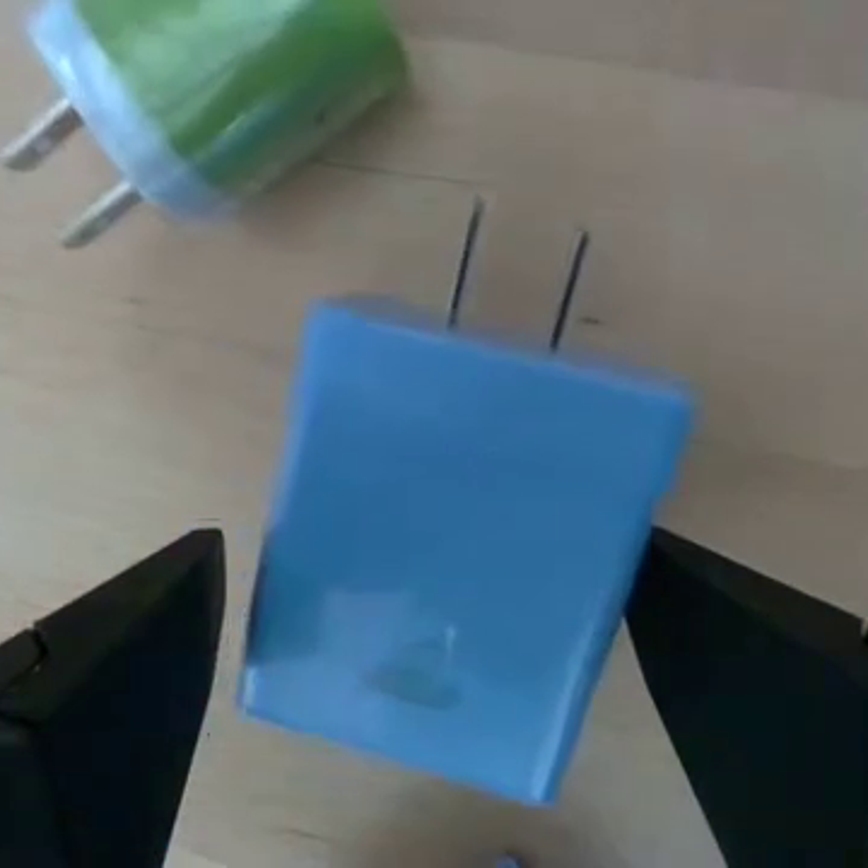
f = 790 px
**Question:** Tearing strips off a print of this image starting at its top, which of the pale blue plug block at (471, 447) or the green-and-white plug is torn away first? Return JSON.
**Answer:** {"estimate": "the green-and-white plug"}

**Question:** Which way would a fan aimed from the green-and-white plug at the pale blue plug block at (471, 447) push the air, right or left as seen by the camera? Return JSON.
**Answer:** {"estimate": "right"}

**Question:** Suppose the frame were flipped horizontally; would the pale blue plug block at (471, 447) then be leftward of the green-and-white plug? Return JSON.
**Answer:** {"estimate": "yes"}

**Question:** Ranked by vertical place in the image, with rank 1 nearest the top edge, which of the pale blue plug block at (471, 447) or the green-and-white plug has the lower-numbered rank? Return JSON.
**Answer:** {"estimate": "the green-and-white plug"}

